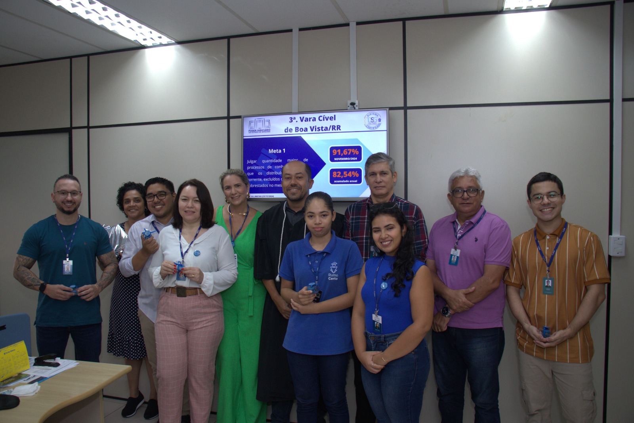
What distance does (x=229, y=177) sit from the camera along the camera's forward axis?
2.70m

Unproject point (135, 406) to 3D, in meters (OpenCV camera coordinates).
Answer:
(-1.58, 1.69, 3.16)

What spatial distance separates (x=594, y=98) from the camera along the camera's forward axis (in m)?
2.65

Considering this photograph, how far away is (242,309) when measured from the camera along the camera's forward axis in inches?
105

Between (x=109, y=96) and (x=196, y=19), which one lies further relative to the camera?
(x=109, y=96)

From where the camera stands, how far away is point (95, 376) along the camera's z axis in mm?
1813

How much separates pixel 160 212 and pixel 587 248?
2.91 meters

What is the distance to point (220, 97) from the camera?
3309 mm

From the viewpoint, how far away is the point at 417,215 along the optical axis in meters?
2.43

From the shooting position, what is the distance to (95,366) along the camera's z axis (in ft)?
6.35

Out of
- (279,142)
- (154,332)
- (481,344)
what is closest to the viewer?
(481,344)

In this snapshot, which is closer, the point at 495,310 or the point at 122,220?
the point at 495,310

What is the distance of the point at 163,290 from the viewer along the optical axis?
2494 millimetres

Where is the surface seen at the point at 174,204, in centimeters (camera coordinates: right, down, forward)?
(-99, -5, 253)

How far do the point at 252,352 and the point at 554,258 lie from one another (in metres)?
2.10

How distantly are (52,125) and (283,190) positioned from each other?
8.87 feet

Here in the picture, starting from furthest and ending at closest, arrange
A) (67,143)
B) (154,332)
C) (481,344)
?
(67,143) > (154,332) > (481,344)

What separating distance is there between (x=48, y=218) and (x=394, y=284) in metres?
2.51

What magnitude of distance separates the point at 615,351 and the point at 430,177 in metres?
1.80

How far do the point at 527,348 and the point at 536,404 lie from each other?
0.35 m

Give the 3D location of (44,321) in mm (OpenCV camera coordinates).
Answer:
(-1923, 776, 2568)

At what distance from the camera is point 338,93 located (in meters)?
3.04

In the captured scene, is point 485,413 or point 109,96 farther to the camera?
point 109,96
